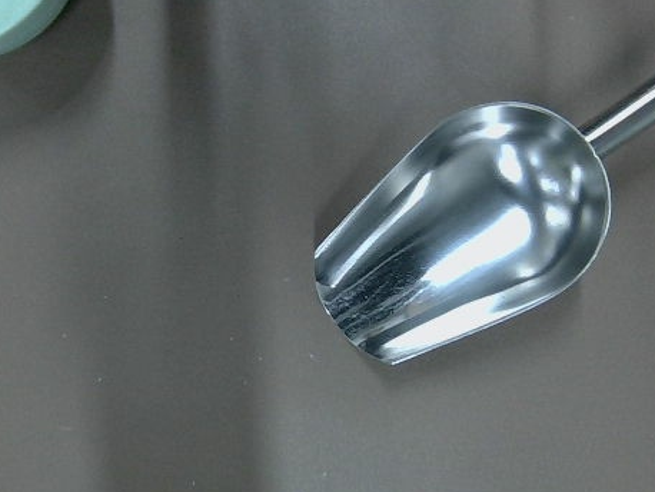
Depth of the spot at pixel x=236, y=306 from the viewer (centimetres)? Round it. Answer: about 35 cm
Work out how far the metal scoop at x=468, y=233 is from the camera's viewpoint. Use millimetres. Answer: about 321 mm
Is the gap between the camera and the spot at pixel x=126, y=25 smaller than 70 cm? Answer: yes
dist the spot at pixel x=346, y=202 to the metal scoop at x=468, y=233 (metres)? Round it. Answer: about 0.07 m
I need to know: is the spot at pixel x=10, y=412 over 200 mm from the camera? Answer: yes
